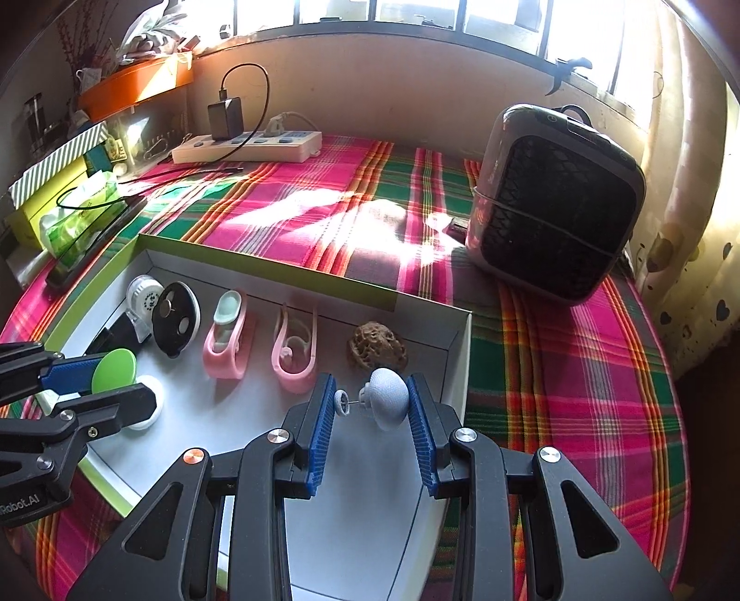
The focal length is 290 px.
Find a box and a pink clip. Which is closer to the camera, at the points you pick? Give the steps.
Box: pixel (363, 541), depth ≈ 9.3 cm
Pink clip: pixel (294, 349), depth ≈ 13.7 cm
Depths: 9.3 < 13.7
Answer: box
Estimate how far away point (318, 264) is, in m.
0.20
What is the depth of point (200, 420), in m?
0.12
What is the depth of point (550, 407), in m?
0.14
